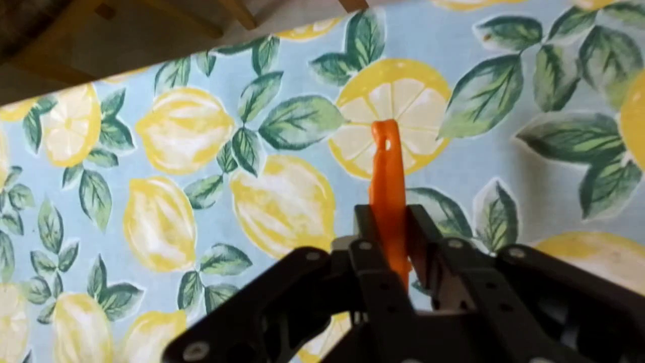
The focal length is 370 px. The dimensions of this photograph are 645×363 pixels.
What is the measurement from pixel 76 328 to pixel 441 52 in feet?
1.156

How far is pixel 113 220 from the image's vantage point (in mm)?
304

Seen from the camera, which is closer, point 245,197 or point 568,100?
point 568,100

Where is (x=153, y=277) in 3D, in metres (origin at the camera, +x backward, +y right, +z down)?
(-0.283, -0.132, 0.071)

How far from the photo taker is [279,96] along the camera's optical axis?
0.257 meters

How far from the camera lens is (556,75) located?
0.639 feet

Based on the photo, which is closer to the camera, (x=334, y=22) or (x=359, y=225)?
(x=359, y=225)

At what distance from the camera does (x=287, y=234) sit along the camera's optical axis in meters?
0.245

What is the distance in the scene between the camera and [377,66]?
0.765 feet

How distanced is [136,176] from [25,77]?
4.665ft

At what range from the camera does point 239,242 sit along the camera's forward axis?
0.258 meters

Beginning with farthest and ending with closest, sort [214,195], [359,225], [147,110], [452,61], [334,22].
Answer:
[147,110] → [214,195] → [334,22] → [452,61] → [359,225]

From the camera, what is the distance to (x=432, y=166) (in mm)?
215

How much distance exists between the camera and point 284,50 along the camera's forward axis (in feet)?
0.850

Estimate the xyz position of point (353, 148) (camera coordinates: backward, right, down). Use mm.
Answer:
(-234, 18, -22)

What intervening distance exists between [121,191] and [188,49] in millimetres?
1130

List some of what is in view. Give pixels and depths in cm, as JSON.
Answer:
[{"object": "orange-handled spatula", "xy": [388, 191], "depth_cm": 16.0}]

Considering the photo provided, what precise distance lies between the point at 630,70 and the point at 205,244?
0.890 ft
